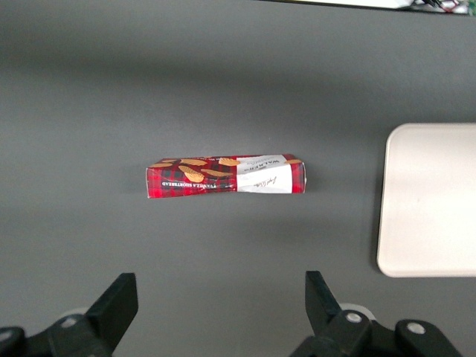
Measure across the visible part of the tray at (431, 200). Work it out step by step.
Real size: about 27.2 cm
Edges: (426, 123), (426, 277)
Apparent size = 277 - 123 = 154 px
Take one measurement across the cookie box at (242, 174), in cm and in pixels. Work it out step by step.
Real size: about 21.1 cm
Edges: (146, 178), (305, 173)
Apparent size = sqrt((305 - 146)^2 + (178 - 173)^2) = 159 px
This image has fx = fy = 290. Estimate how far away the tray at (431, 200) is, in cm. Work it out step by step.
Distance from the camera = focal length * real size / apparent size = 290 * 27.2 / 154 = 51.2 cm
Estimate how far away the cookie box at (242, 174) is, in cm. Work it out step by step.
Distance from the camera = focal length * real size / apparent size = 290 * 21.1 / 159 = 38.5 cm
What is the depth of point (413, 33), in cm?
45.0
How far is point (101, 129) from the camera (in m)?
0.466
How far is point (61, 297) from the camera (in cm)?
51.5
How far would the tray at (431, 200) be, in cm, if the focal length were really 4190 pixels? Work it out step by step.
Distance from the camera = focal length * real size / apparent size = 4190 * 27.2 / 154 = 740.1 cm
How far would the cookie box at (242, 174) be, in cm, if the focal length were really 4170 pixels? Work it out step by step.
Distance from the camera = focal length * real size / apparent size = 4170 * 21.1 / 159 = 553.4 cm
